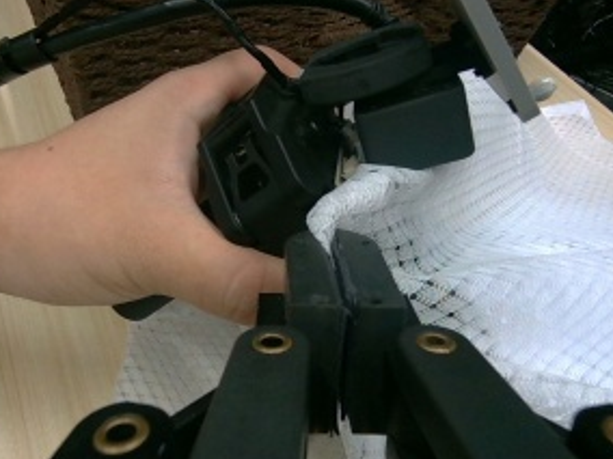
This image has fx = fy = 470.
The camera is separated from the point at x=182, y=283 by 12.4 centimeters.
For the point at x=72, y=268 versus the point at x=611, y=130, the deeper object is the point at x=611, y=130.
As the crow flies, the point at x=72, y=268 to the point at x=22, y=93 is 25.4 centimeters.
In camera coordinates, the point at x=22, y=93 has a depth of 31.8 centimeters.
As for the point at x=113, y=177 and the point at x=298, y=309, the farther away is the point at x=113, y=177.
